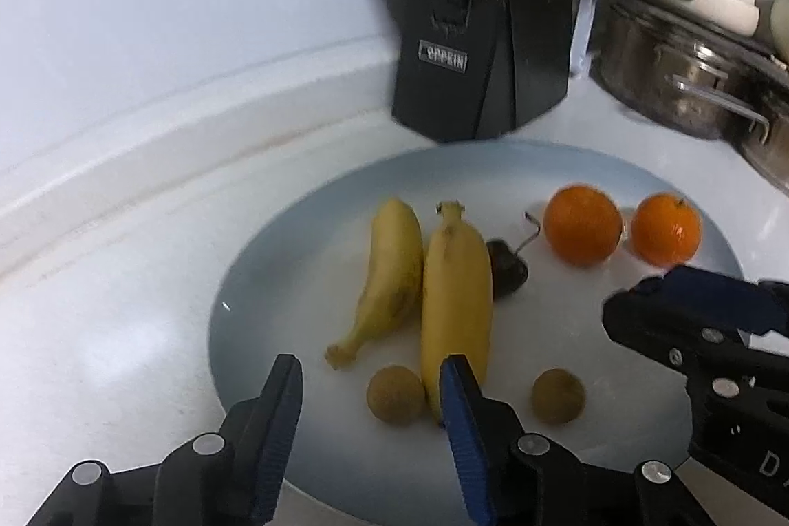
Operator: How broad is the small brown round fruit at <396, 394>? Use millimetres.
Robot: In reality, the small brown round fruit at <396, 394> is 22 mm wide.
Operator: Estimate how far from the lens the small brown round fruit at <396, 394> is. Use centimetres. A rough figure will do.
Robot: The depth of the small brown round fruit at <396, 394> is 15 cm.
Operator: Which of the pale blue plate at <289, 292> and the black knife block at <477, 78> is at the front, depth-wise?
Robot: In the depth comparison of the pale blue plate at <289, 292> and the black knife block at <477, 78>, the closer one is the pale blue plate.
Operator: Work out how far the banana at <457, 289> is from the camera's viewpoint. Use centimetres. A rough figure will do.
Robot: The banana at <457, 289> has a depth from the camera of 17 cm.
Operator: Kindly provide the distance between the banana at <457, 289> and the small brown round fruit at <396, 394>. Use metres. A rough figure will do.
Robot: The distance from the banana at <457, 289> to the small brown round fruit at <396, 394> is 0.05 m.
